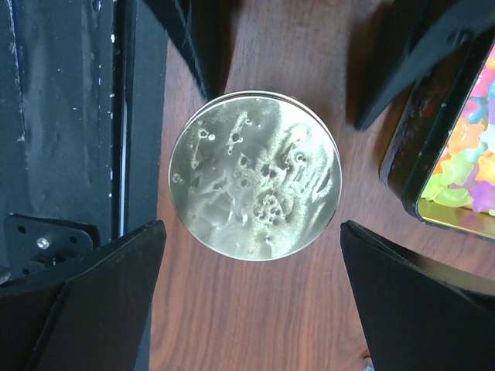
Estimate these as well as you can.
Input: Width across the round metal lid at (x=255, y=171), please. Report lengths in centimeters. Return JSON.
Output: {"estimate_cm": 8.0}
